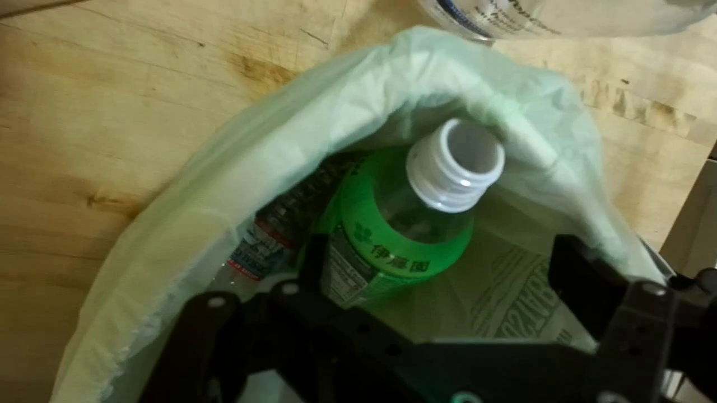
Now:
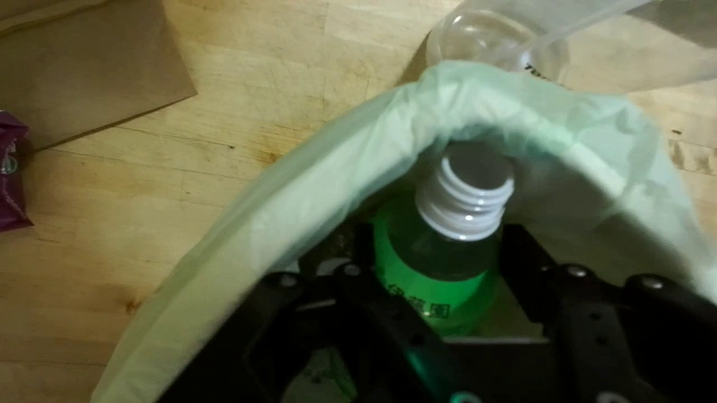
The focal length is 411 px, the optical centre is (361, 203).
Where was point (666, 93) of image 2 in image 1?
[624, 42]
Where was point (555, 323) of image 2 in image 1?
on the gripper
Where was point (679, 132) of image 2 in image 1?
[626, 81]
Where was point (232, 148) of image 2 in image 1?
[201, 45]
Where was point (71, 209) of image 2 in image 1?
[22, 93]
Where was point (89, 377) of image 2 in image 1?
[49, 265]
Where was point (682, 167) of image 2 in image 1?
[623, 114]
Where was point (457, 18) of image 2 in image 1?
out of view
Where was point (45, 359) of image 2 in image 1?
[1, 245]
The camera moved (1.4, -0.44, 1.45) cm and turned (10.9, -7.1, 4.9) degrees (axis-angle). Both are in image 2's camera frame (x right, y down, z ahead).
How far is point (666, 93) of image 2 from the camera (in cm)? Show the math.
Same point in image 1: (624, 42)
Lens distortion: small
With the camera's turn undone = (624, 42) rotated by (-10.9, 7.1, -4.9) degrees = (670, 93)
Shift in x = 670 − 666 = 4 px, too small to triangulate
Depth ≈ 35.4 cm
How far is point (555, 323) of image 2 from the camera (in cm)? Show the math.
Same point in image 1: it moves with the camera, so can't triangulate
Depth ≈ 10.3 cm
